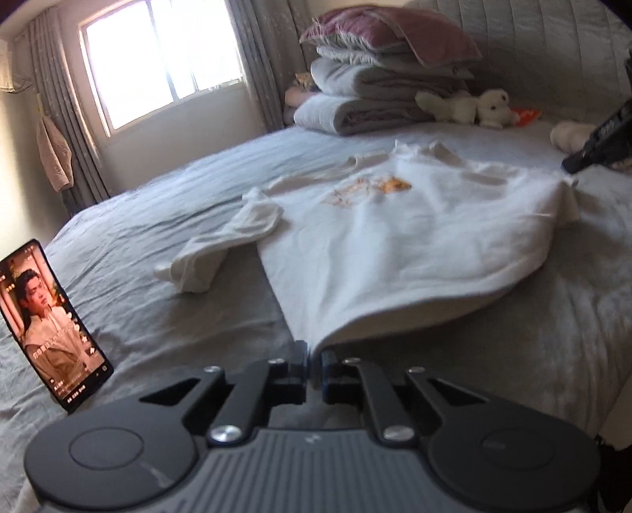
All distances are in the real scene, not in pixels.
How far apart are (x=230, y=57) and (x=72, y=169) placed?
1.715m

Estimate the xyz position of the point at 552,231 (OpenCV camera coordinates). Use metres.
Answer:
(0.223, -0.043, 0.205)

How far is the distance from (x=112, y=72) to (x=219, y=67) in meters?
1.027

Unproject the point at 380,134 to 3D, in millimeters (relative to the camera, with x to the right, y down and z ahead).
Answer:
(208, -439, 811)

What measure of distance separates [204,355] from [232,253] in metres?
0.169

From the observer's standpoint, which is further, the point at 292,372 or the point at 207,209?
the point at 207,209

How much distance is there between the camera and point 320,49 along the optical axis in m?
1.096

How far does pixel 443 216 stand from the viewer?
0.284 m

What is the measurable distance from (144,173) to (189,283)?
2.512 metres

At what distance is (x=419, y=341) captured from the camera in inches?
6.96

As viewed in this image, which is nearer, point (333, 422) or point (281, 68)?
point (333, 422)

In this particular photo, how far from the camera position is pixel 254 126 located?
2.343 metres

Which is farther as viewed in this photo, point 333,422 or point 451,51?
point 451,51

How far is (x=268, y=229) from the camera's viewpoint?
0.367 meters

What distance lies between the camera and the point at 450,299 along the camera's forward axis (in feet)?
0.538

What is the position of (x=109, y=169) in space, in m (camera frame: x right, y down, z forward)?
(-1.799, -0.959, 2.037)

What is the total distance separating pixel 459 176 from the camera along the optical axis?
360mm

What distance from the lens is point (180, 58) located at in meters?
1.911

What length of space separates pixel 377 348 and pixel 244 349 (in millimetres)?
104

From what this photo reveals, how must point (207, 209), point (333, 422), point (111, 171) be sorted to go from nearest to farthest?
point (333, 422)
point (207, 209)
point (111, 171)

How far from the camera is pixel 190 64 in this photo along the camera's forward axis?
1.983 metres

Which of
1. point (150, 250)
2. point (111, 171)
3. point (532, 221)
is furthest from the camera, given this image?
point (111, 171)

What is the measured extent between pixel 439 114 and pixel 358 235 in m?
0.792
